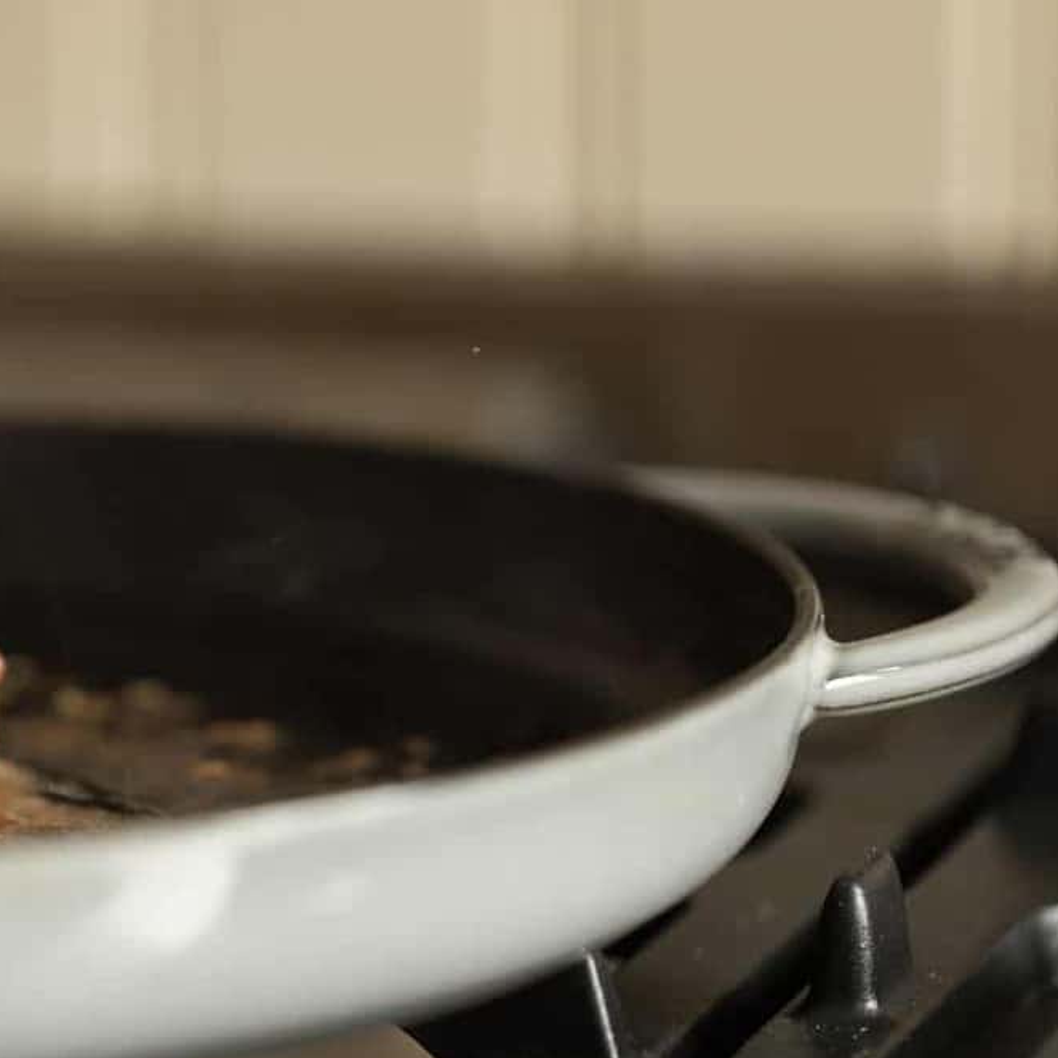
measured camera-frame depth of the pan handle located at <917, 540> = 70 cm
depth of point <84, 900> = 51 cm
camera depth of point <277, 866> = 52 cm
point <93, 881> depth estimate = 51 cm
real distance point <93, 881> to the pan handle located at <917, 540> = 25 cm
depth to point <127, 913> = 51 cm
